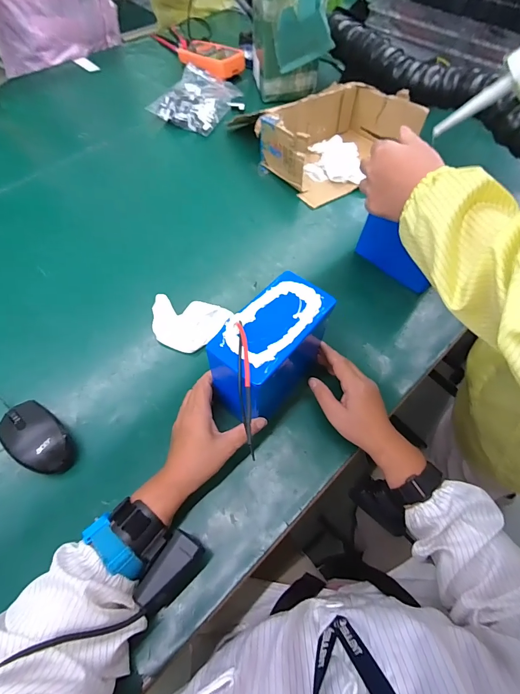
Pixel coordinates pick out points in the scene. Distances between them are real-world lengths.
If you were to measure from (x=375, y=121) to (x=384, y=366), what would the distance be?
1.883 ft

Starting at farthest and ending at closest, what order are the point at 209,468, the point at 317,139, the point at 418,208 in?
the point at 317,139 > the point at 209,468 > the point at 418,208

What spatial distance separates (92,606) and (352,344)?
1.510ft

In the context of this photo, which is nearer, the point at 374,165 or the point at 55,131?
the point at 374,165

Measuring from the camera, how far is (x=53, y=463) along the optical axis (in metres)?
0.421

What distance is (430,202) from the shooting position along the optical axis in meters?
0.338

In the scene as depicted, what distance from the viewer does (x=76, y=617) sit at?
0.993 feet

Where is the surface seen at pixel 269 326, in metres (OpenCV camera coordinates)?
(0.010, -0.022, 0.372)

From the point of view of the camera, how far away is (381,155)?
0.406 meters

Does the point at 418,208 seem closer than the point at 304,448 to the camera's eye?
Yes

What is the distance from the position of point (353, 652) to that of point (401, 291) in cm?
46.1

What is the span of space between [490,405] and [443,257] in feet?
0.969

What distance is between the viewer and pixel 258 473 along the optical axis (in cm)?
43.1

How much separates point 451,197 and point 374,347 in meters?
0.264

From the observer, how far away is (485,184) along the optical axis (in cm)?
32.0

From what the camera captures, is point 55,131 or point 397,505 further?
point 55,131

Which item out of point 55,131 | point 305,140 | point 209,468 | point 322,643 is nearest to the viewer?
point 322,643

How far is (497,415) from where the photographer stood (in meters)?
0.505

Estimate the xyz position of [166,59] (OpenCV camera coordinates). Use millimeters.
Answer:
(-262, -804, 982)

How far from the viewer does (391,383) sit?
533 mm

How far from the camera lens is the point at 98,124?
92.8cm

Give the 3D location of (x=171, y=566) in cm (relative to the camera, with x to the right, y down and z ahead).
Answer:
(-8.6, 21.3, 34.1)

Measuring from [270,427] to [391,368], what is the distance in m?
0.212
